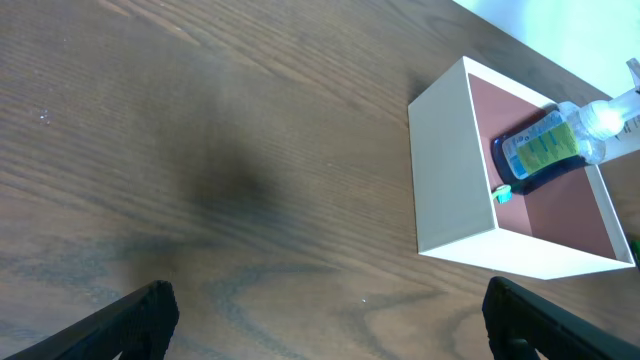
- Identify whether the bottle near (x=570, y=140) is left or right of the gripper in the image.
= right
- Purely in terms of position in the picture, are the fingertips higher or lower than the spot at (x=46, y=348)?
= higher
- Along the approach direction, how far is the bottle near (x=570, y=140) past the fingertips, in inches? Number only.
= 10.3
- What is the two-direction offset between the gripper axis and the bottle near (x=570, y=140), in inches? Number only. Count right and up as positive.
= 10.6, -1.7
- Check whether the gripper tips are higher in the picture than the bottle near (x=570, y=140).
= no
